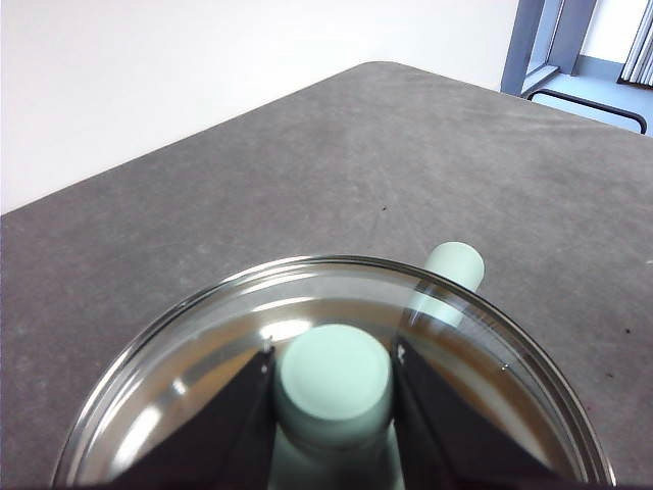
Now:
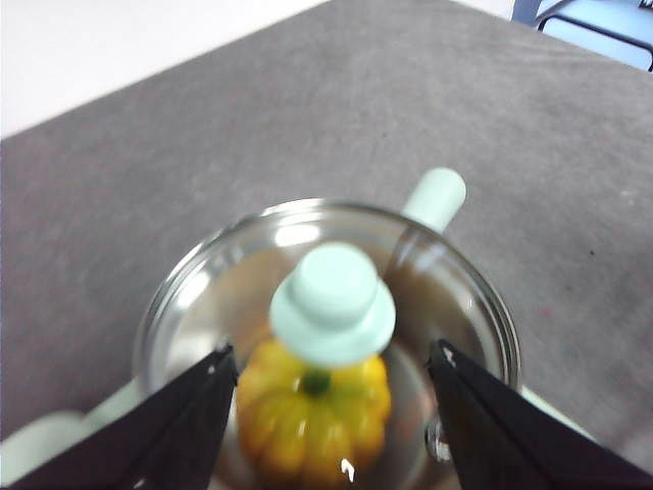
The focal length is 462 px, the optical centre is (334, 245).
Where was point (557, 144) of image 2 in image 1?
[569, 212]
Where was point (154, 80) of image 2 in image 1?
[144, 160]
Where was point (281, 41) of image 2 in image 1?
[274, 119]
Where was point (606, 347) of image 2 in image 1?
out of view
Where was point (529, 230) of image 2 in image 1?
[553, 307]
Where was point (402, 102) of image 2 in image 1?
[401, 174]
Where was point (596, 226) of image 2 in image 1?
[626, 299]
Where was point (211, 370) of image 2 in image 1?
on the gripper
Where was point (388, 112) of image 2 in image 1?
[387, 185]
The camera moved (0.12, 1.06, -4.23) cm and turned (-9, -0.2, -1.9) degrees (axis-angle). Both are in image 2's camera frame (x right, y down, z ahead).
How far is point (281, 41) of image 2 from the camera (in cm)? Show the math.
Same point in image 1: (274, 119)
Lens distortion: small
Corrected for the turn = (274, 119) rotated by (9, 0.2, 1.9) degrees = (278, 35)
Disparity in y = 35 − 41 = -6 px, too small to triangulate
Estimated depth ≈ 65.3 cm
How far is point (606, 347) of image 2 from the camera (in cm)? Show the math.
Same point in image 1: out of view, so can't triangulate
Estimated depth ≈ 36.1 cm
